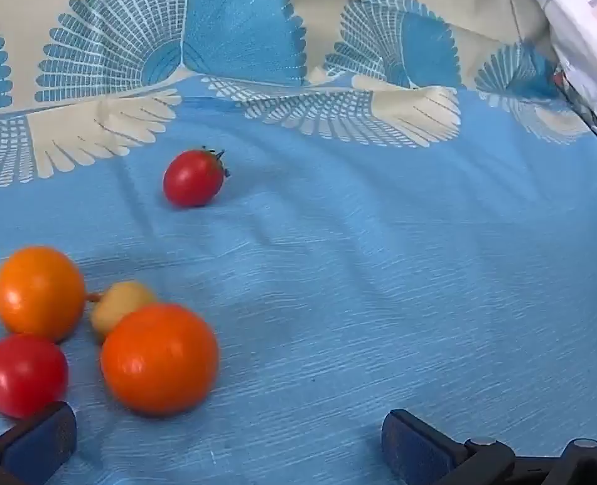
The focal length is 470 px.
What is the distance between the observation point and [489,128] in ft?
1.245

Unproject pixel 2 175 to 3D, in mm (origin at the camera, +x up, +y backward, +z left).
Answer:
(43, -227, 166)

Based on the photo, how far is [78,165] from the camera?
0.244m

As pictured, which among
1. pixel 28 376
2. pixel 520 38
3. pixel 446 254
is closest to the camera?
pixel 28 376

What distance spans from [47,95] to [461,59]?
18.18 inches

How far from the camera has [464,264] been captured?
207 mm

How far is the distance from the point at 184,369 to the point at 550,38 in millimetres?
727

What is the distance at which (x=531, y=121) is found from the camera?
1.447 ft

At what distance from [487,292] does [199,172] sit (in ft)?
0.454

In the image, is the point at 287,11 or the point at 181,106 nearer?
the point at 181,106

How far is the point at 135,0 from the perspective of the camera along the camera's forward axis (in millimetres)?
341

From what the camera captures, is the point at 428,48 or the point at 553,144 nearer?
the point at 553,144

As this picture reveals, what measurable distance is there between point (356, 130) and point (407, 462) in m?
0.248

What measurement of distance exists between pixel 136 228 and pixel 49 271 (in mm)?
66

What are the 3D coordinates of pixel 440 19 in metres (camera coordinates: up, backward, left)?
(0.266, -0.492, -0.172)

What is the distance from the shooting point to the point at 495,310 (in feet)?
0.606

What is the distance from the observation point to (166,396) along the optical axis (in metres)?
0.118

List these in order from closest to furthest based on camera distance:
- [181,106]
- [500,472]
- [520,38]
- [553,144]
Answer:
1. [500,472]
2. [181,106]
3. [553,144]
4. [520,38]

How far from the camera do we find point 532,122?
437 millimetres

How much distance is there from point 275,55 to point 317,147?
0.561 ft

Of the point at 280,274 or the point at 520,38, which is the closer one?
the point at 280,274

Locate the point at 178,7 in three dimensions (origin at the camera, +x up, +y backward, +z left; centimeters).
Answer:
(20.6, -35.8, 9.5)

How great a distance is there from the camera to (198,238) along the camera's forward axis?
0.199m
